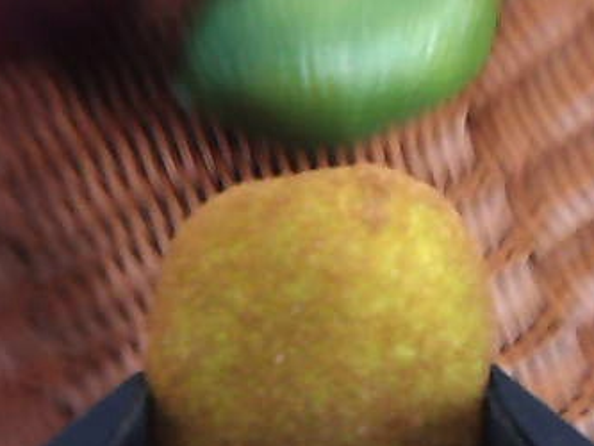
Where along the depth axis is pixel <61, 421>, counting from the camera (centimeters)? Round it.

20 centimeters

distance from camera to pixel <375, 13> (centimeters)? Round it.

19 centimeters

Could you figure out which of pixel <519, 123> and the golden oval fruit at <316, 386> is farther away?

pixel <519, 123>

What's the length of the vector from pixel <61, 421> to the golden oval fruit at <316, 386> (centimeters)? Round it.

12 centimeters

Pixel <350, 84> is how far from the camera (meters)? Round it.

0.19 meters

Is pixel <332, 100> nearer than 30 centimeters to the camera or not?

yes

